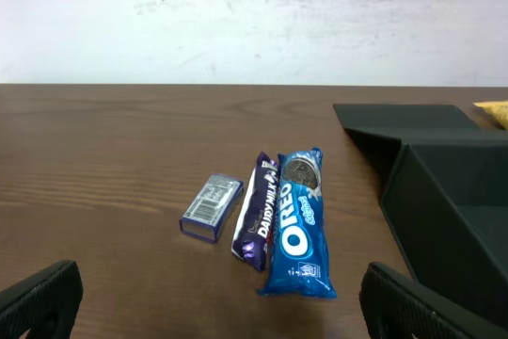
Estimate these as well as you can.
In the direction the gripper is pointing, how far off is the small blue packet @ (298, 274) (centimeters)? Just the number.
10.3
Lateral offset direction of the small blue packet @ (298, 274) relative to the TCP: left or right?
right
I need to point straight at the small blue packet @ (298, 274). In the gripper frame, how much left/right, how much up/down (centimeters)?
6.2 to the right / 10.1 down
